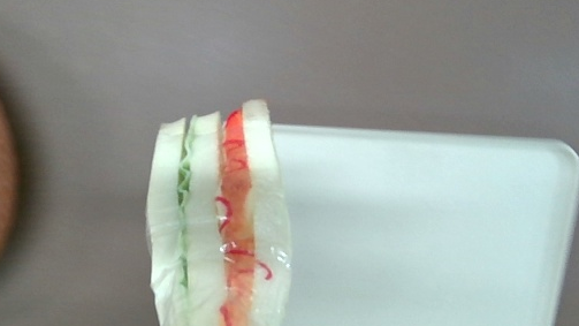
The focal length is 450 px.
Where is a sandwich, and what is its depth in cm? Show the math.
Position in the image: (220, 264)
Endpoints: (152, 291), (290, 282)
Size in pixels = √((290 - 152)² + (291 - 282)²) = 138 px
Actual size ≈ 4.1 cm
Distance from the camera = focal length × actual size / size in pixels = 450 × 4.1 / 138 = 13.4 cm
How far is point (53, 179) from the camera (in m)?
0.41
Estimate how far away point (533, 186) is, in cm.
44.3
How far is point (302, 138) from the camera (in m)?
0.42
